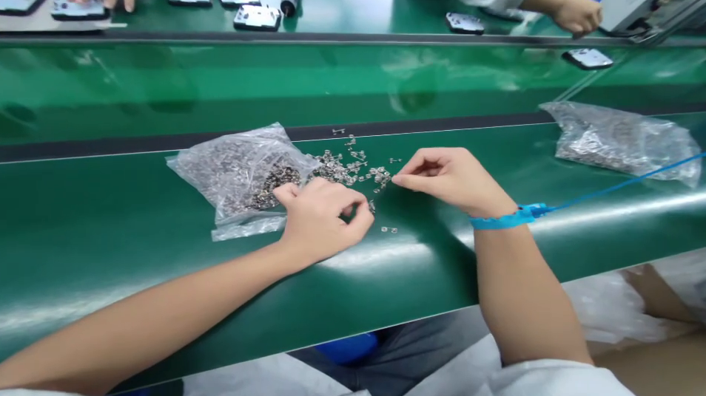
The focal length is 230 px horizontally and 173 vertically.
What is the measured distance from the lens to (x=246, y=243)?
282 mm

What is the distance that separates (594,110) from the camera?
1.683 feet

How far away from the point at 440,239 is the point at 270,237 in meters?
0.25

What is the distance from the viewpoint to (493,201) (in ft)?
0.81

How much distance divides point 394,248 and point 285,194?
0.17 metres

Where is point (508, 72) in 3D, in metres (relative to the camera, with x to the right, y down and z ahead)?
(0.757, -0.807, 1.227)

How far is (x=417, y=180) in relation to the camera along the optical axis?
10.77 inches

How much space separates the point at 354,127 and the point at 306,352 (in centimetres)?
75.0

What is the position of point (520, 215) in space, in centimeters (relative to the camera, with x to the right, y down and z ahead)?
(16.6, 2.3, 23.7)

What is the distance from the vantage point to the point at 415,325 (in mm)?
423

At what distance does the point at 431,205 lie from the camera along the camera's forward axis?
0.39 m

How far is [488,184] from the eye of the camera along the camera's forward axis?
0.25 meters

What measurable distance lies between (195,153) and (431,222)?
0.35 metres

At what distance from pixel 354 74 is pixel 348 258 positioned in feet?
3.28

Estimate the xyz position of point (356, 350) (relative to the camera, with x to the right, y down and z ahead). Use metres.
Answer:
(0.006, 0.398, 0.430)

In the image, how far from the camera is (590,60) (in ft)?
2.13

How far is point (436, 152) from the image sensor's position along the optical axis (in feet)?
0.88

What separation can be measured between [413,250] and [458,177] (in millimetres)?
143
